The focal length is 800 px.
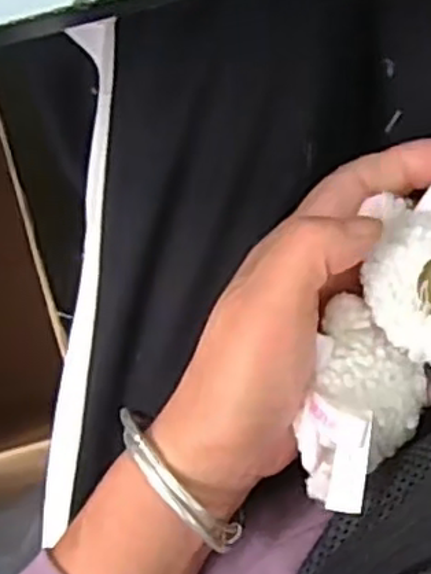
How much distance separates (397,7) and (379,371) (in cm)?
16.3

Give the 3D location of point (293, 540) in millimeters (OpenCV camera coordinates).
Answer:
(32, 104, 320)

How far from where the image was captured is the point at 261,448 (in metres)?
0.29

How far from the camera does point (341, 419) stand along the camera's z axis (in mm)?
268

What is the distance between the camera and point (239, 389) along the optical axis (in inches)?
10.92

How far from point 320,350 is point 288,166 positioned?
0.09 metres

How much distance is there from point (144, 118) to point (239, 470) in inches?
6.02

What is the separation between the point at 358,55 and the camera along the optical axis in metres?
0.36

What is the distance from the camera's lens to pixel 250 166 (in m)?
0.34

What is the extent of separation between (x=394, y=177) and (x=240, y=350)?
0.09 metres

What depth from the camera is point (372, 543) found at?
28.3 centimetres

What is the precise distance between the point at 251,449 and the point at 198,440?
20 mm

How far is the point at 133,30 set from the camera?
358 millimetres

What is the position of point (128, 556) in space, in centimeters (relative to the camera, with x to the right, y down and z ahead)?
(-3.3, 10.1, 29.5)

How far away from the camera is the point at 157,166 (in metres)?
0.34

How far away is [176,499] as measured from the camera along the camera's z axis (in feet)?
0.96

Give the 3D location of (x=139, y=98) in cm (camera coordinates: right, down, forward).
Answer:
(-3.1, -7.8, 35.3)

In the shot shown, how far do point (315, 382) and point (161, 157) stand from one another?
117 millimetres
